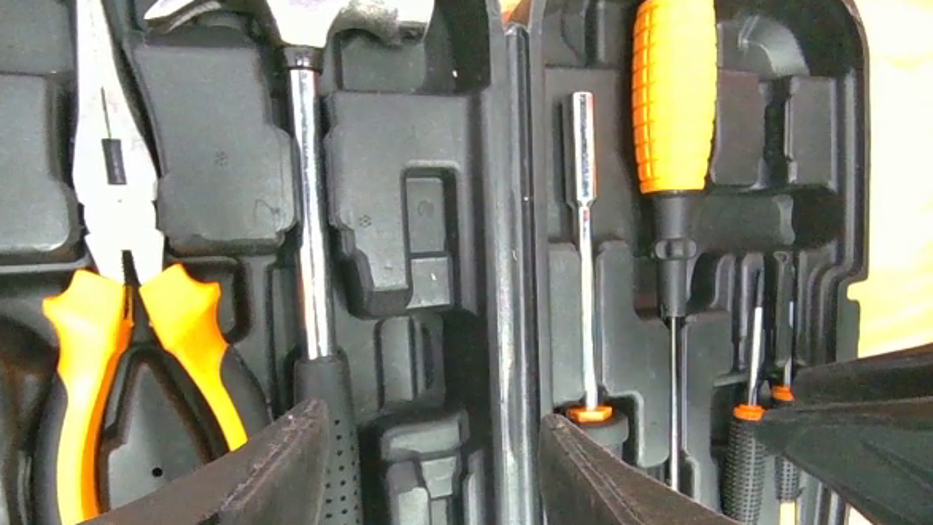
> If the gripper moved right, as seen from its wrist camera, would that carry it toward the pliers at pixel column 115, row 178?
No.
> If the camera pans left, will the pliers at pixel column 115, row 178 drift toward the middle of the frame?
Yes.
